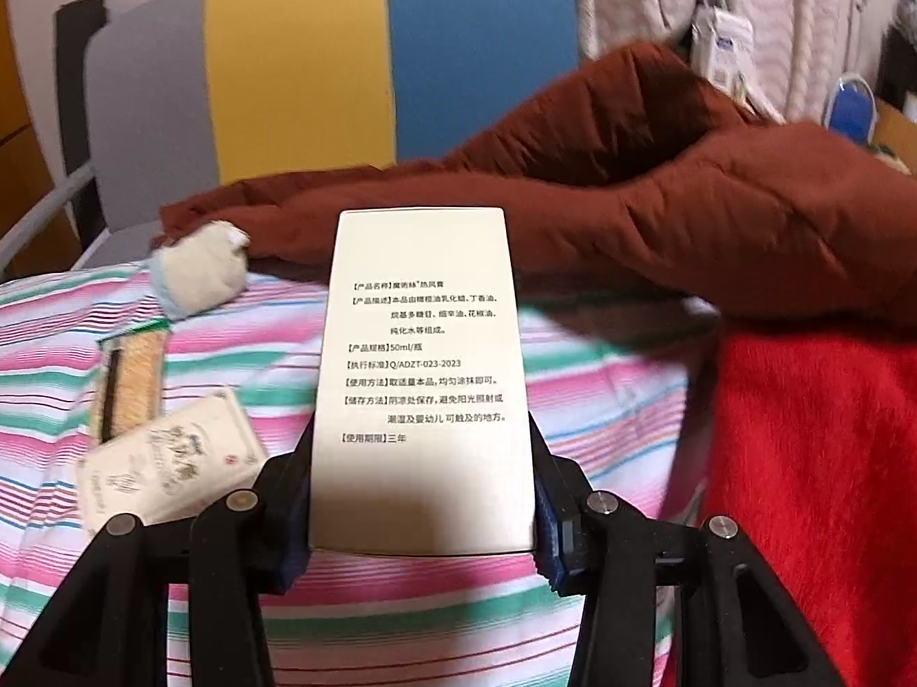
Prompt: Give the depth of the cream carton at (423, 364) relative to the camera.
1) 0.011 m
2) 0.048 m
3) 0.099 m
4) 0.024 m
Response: 3

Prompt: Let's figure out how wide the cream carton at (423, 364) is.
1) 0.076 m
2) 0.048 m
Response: 2

